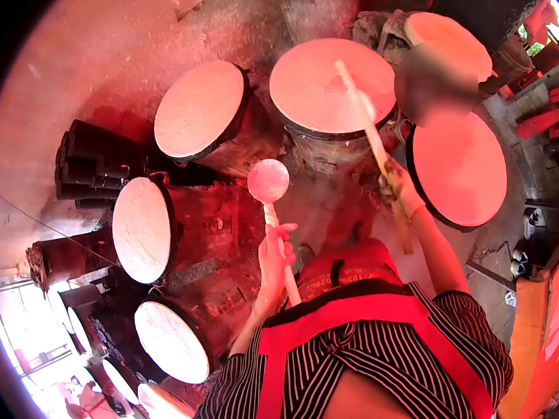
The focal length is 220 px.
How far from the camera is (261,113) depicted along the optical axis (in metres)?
0.771

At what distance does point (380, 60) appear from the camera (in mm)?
487

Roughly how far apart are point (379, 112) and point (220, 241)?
2.774 ft

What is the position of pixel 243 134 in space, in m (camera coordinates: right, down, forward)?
(-0.127, -0.253, 0.699)

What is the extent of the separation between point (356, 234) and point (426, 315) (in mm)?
1081

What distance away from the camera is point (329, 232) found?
136.5 cm

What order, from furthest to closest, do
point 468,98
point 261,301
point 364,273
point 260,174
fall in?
1. point 468,98
2. point 260,174
3. point 364,273
4. point 261,301

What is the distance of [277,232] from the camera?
41.6 cm

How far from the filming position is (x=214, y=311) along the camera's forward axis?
2.607 ft

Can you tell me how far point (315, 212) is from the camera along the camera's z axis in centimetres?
139.4

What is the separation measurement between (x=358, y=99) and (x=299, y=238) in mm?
1079

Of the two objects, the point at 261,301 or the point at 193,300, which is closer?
the point at 261,301

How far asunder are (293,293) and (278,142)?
80.9 centimetres

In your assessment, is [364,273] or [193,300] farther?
[193,300]

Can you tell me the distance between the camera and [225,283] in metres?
1.024

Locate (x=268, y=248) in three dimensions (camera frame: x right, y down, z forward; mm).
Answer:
(-21, 71, 391)

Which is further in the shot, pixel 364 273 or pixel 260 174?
pixel 260 174

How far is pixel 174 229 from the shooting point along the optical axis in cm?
64.2

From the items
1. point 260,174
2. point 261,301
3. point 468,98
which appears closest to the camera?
point 261,301

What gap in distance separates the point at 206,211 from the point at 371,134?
0.697 meters

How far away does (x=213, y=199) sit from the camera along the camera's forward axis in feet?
3.221

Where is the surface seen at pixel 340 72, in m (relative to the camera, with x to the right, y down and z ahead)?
(0.164, -0.402, 0.513)

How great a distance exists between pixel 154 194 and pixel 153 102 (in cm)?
82.3
